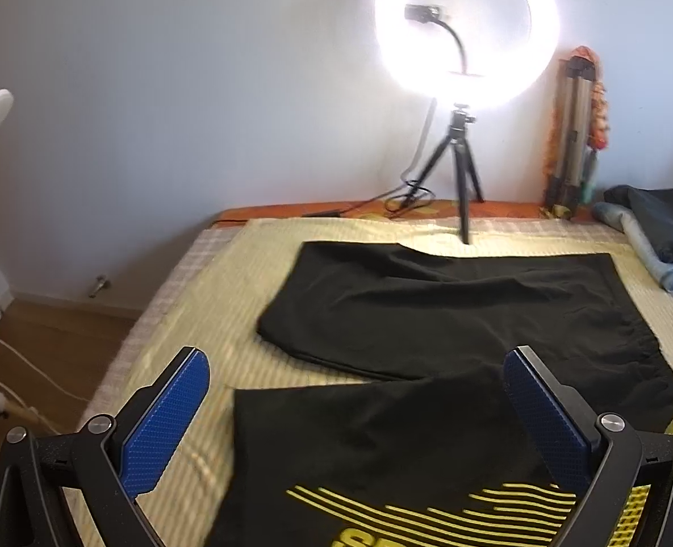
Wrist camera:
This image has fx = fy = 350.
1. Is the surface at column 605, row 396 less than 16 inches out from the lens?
Yes
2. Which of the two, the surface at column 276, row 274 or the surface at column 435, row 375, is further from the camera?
The surface at column 276, row 274
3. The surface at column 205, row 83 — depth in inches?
About 21.1 inches
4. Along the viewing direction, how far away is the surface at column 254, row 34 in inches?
About 18.8 inches
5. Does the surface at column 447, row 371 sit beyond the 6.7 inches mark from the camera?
Yes
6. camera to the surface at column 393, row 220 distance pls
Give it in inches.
About 22.5 inches
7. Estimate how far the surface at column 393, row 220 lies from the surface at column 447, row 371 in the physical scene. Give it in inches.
About 12.6 inches
